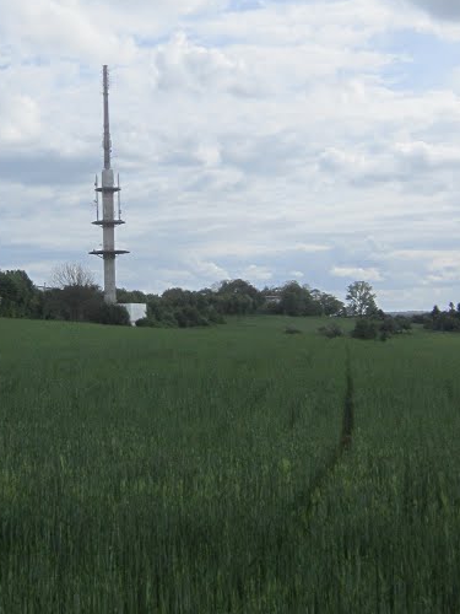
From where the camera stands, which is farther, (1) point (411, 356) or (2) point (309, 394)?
(1) point (411, 356)

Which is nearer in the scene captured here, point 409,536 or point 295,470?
point 409,536

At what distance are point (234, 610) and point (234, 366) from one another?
28203 millimetres

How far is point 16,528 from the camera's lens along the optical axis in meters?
7.13

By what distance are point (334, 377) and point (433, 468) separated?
17632 millimetres

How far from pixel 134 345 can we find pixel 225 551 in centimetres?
4558

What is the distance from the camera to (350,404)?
66.5ft

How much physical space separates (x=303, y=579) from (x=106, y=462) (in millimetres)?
5017

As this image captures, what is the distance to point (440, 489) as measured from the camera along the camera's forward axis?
31.1ft

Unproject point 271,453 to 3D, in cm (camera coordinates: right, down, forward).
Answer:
(51, 185, 1127)

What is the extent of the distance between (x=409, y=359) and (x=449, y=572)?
39.3 metres

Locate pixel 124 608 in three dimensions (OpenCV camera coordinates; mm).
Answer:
(-608, 1701, 5058)

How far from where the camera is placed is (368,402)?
20.1m

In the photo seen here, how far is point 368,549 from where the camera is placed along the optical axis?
6694 mm

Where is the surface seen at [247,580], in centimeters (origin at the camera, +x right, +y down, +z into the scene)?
(10, 171, 566)

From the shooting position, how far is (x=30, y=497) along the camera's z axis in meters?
8.28

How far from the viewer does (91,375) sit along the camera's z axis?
26557mm

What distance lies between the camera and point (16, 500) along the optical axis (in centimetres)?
815

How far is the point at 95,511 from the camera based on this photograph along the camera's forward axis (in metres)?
7.72

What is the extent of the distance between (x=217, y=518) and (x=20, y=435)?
19.8ft

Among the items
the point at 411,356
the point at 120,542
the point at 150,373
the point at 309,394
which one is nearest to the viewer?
the point at 120,542

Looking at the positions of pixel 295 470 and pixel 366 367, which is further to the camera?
pixel 366 367

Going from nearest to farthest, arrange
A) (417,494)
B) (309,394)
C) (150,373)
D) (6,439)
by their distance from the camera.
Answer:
(417,494)
(6,439)
(309,394)
(150,373)
